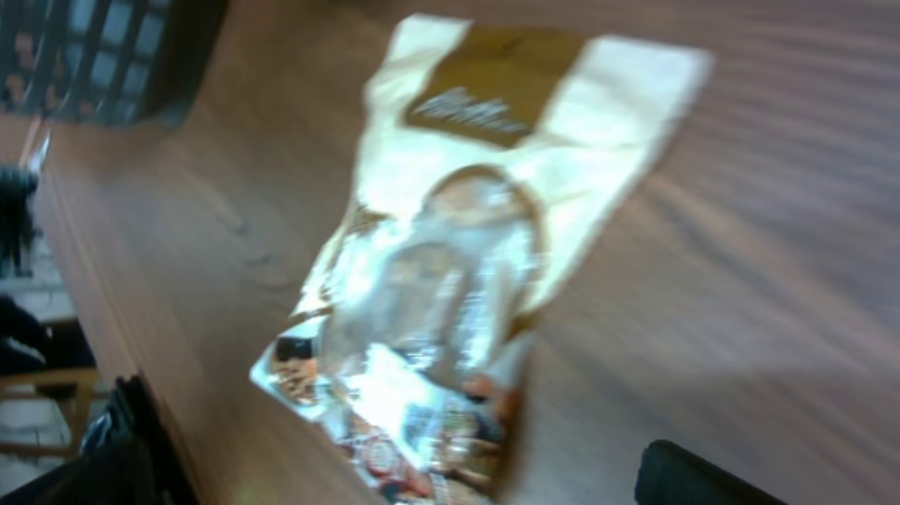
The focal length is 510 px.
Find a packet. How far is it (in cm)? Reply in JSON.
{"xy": [524, 114], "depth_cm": 21.2}
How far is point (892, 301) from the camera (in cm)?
15.2
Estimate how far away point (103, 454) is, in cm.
8.2
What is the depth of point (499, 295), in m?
0.218
